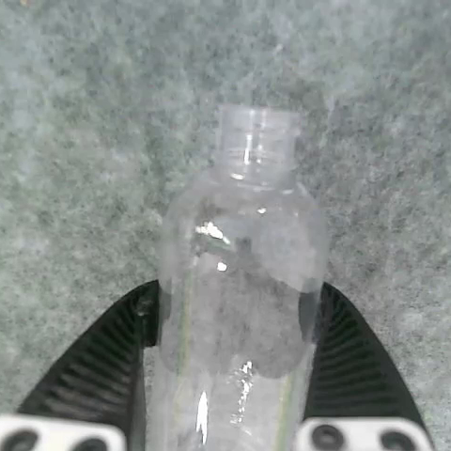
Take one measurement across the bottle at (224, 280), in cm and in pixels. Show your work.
Physical size ≈ 4.7 cm
Edge pixels: (159, 275), (320, 288)
Apparent size = √((320 − 159)² + (288 − 275)²) = 162 px
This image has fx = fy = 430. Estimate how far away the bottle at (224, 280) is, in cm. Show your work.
Depth = focal length × physical size ÷ apparent size = 430 × 4.7 ÷ 162 = 12.5 cm
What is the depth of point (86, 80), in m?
0.107
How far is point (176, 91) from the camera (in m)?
0.110
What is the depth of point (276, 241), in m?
0.120
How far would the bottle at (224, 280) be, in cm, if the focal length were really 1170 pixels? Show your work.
Depth = focal length × physical size ÷ apparent size = 1170 × 4.7 ÷ 162 = 33.9 cm
